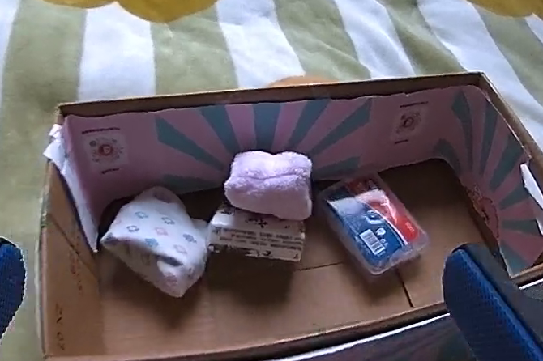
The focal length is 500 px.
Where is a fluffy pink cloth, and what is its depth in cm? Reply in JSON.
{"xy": [264, 182], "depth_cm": 31.7}
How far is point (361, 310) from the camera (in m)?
0.32
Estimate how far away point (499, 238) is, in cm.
33.4
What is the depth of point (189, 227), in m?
0.33
